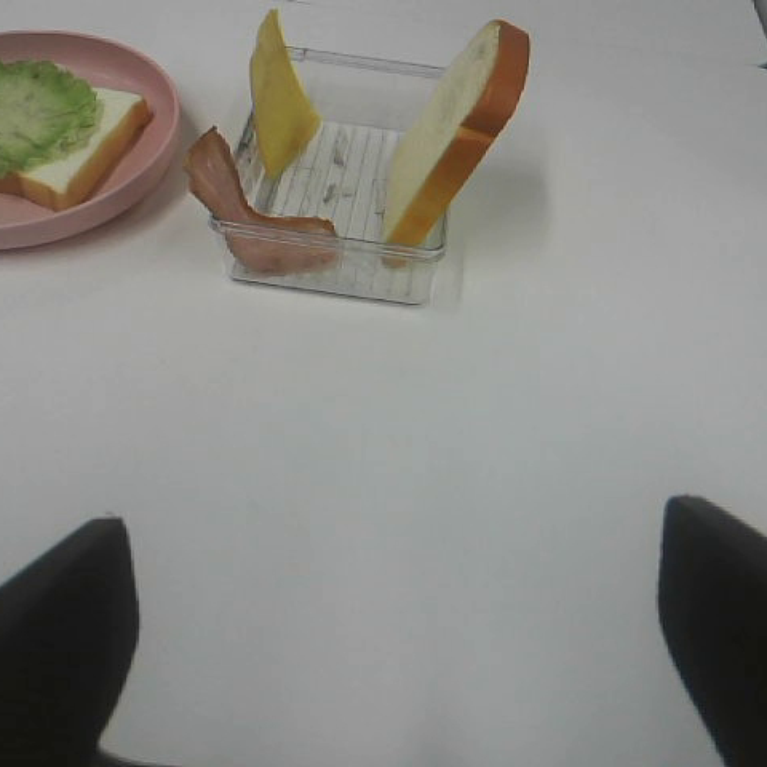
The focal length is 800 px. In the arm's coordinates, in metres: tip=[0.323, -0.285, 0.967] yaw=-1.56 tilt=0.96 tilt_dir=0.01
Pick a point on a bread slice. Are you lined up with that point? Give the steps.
Bread slice: at (473, 103)
Going straight down, the gripper lands: below the picture
Gap right in the picture: about 0.051 m
Gap up in the picture: about 0.299 m
Picture right, in the arm's axes = (cos(yaw), sin(yaw)) = (cos(-1.56), sin(-1.56)) = (0.011, -1.000)
Picture up, in the arm's axes = (-sin(yaw), cos(yaw)) = (1.000, 0.011)
Move = gap right * picture right + gap up * picture up = 0.051 * (0.011, -1.000) + 0.299 * (1.000, 0.011) = (0.300, -0.048) m
Goal = tip + move = (0.323, -0.285) + (0.300, -0.048) = (0.623, -0.333) m
Distance to move = sqrt(0.300^2 + (-0.048)^2) = 0.304 m
Lined up (within 0.02 m)? 0.304 >= 0.02, so no
